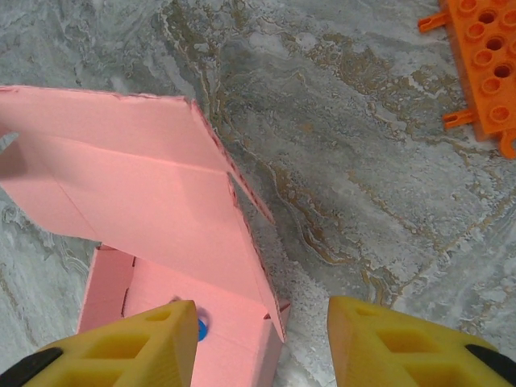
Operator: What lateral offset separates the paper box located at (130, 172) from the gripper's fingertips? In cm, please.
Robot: 6.3 to the left
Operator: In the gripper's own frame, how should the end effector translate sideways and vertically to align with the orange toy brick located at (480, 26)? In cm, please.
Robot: 11.9 to the right, 8.2 up
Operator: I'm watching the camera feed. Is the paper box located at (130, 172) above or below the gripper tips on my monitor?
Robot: above
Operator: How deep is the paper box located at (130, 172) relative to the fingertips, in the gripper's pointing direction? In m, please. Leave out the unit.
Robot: 0.071
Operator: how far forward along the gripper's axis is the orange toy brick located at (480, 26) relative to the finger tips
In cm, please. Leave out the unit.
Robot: 12.1
